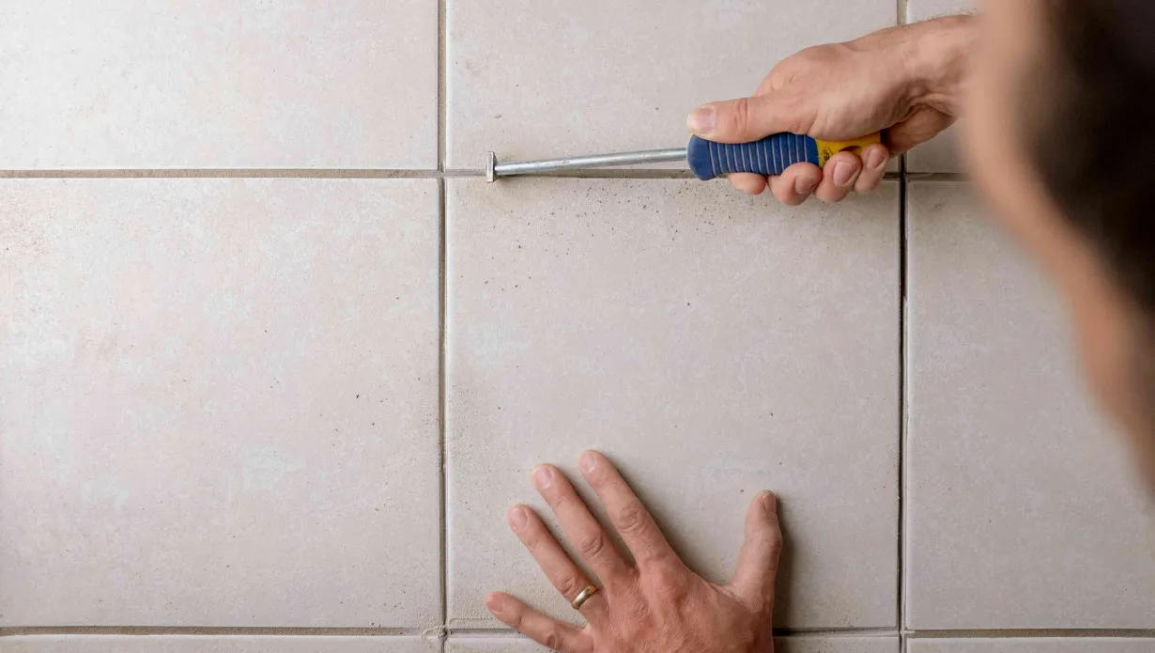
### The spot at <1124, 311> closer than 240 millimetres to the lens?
no

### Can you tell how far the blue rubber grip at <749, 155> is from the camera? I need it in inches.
24.1 inches

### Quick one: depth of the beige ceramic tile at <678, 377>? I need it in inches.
27.2 inches

